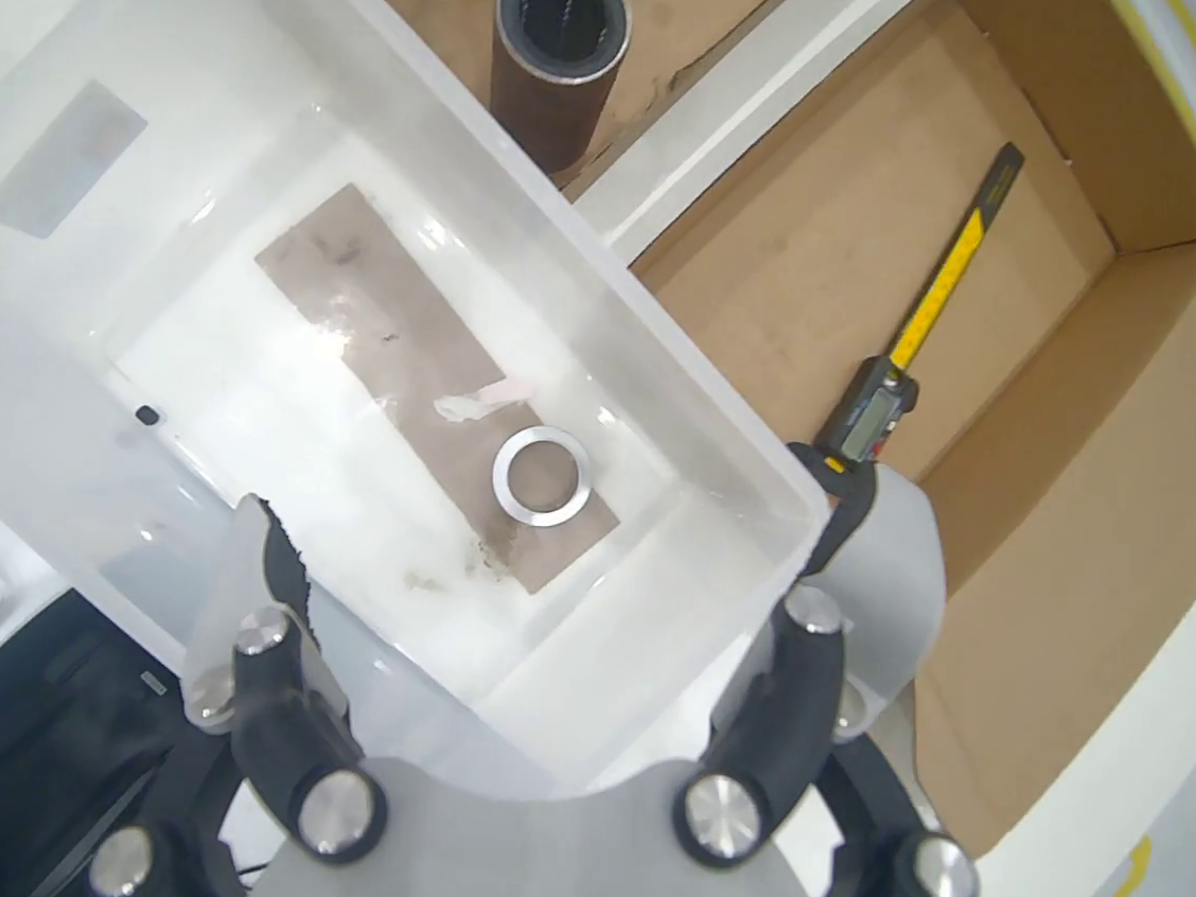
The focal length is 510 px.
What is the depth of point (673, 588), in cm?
22.8
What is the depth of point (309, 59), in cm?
20.5
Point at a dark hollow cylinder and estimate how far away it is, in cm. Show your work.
Position in the image: (562, 20)
Edges: (495, 38), (611, 85)
Size in pixels = √((611 − 495)² + (85 − 38)²) = 125 px
Physical size ≈ 4.5 cm
Distance = focal length × physical size ÷ size in pixels = 510 × 4.5 ÷ 125 = 18.4 cm
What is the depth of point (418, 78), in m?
0.150
